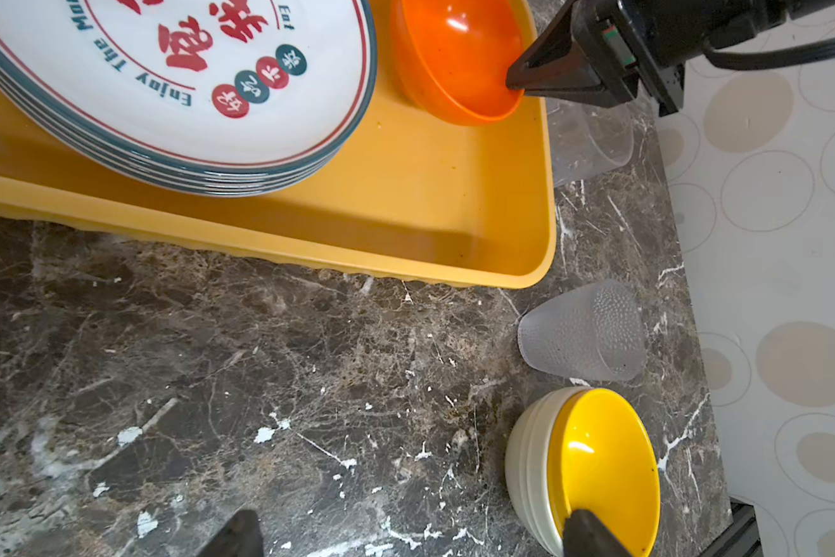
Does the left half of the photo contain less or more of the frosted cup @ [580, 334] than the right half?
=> less
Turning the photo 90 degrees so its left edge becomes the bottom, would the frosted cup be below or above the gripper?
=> above
